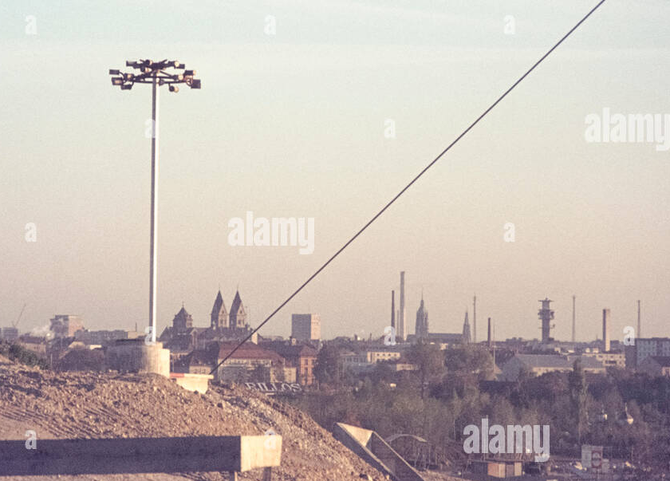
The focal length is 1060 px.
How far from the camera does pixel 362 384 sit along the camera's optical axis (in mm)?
72557

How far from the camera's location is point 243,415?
28234 millimetres

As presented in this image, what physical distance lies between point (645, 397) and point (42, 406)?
176 feet

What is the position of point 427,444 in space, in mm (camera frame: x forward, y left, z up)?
(44809, -3896, -8657)

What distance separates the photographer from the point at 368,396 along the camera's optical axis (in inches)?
2378

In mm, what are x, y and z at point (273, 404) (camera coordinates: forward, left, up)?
(31600, 1836, -4948)

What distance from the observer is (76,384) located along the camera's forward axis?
2591 centimetres

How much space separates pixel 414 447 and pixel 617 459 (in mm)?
11546

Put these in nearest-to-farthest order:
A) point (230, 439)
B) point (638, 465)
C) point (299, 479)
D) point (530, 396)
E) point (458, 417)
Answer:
point (230, 439)
point (299, 479)
point (638, 465)
point (458, 417)
point (530, 396)

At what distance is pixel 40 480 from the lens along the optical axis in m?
19.2

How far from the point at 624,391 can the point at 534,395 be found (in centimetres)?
642

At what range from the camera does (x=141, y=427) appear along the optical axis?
24.0 meters

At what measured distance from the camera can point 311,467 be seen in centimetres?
2349

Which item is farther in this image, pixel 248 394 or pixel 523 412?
pixel 523 412

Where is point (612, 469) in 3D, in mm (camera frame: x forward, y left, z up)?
(43327, -11258, -9297)

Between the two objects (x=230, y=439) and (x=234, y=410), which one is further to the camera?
(x=234, y=410)

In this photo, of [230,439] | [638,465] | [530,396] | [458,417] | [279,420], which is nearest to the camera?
[230,439]

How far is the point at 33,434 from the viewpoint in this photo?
2184 centimetres

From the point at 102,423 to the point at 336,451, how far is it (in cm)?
637

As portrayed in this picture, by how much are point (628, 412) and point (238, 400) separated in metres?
38.8

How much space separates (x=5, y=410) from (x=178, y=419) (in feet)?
13.9

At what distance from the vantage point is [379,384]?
230ft

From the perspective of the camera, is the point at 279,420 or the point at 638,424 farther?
the point at 638,424
